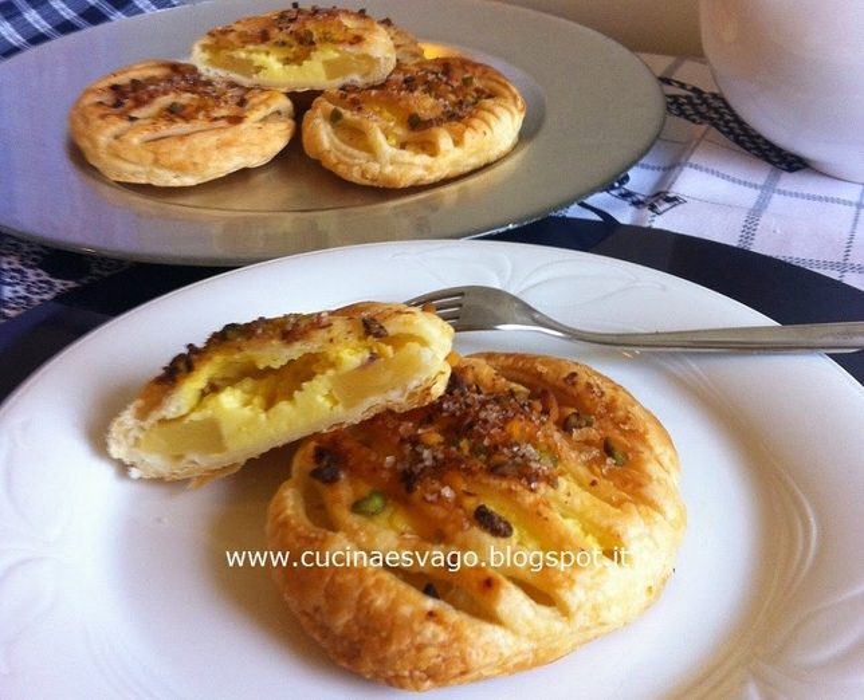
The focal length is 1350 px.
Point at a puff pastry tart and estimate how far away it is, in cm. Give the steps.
Location: (480, 523)
Edge pixels: (283, 588), (678, 463)
Size in the image = sqrt((678 - 283)^2 + (588 - 463)^2) = 414 px
Real size ≈ 10.0 cm
Distance = focal length * real size / size in the image = 1350 * 10.0 / 414 = 32.6 cm
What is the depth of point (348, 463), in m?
0.34
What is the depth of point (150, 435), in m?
0.36
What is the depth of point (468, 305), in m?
0.40
